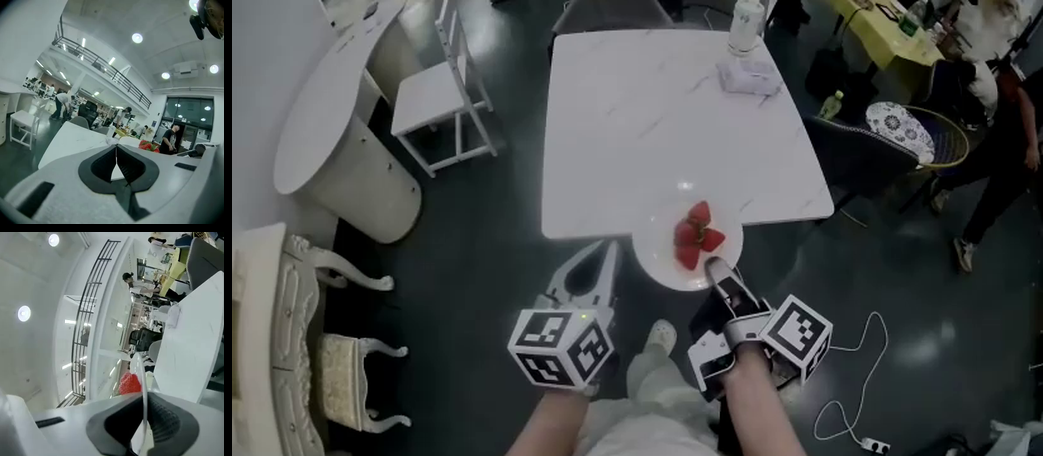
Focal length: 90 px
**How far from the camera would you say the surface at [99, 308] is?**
3.60 metres

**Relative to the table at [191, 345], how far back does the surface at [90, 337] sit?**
3.47 metres

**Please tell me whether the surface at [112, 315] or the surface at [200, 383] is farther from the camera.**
The surface at [112, 315]

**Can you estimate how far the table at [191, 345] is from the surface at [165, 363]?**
0.35 metres

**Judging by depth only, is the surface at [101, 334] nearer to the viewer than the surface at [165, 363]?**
No

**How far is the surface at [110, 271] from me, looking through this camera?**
3.39 metres

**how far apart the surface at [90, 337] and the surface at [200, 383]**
3.80 metres

